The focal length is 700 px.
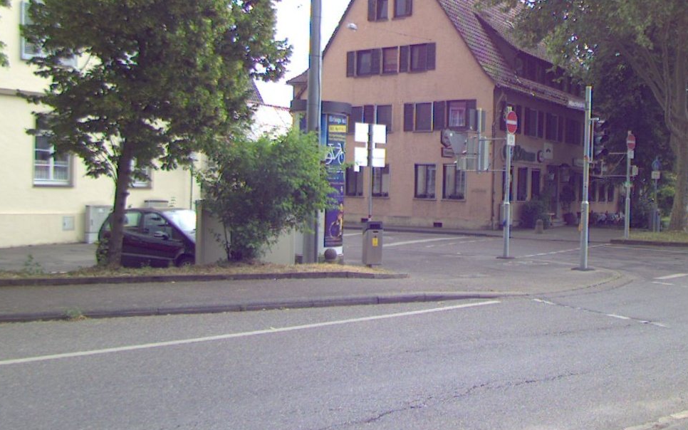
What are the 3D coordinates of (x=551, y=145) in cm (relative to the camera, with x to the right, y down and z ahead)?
(1141, -366, 3752)

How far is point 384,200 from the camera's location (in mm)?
35494

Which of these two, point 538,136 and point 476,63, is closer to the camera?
point 476,63

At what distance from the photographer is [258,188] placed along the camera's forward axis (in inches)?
485

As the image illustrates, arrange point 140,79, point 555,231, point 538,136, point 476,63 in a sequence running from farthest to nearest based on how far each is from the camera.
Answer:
point 538,136, point 476,63, point 555,231, point 140,79

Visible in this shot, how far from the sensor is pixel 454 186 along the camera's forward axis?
3297cm

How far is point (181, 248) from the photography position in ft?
52.2

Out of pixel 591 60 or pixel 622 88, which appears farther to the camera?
pixel 622 88

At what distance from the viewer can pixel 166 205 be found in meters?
26.1

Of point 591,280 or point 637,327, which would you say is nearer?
point 637,327

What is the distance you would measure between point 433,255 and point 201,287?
33.0ft

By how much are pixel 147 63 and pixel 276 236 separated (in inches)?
199

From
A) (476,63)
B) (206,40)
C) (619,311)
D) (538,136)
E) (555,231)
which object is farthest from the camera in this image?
(538,136)

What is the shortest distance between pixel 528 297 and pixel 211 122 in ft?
18.9

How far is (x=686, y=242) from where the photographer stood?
2383 centimetres

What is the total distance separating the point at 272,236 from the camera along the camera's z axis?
14334mm

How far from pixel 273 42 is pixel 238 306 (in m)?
4.75

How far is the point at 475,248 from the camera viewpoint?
20.5 m

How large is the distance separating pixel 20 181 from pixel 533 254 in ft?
51.5

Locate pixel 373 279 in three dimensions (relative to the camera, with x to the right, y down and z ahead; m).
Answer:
(0.49, 0.97, 11.04)

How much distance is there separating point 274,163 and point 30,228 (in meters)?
13.8

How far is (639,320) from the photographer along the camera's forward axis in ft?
28.5

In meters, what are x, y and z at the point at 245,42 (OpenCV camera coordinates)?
(-1.61, -2.77, 11.89)
